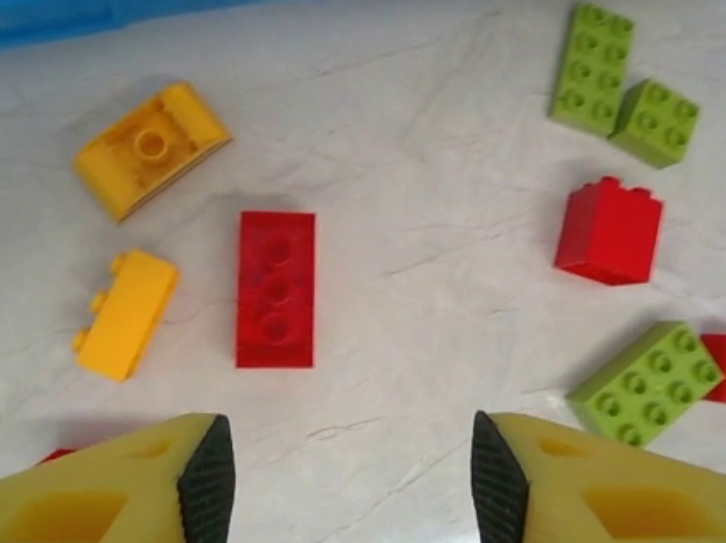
Is the red block near 608,231 the wrong answer to 'which is more to the left in this image, the red block near 608,231 or the yellow brick near 127,313?' Answer: yes
Counting items across the picture from one side, which side, left or right, should you count from for the yellow brick near 127,313 to be counted after the green brick near 644,381? Answer: right
Suppose a coordinate system puts the red block near 608,231 at a higher x than the red brick near 275,287. Toward which image side, left or right, does x increase? Answer: right
If this photo were mirrored by mistake, on which side of the green brick near 644,381 would the red brick near 275,287 appear, left or right? Answer: right
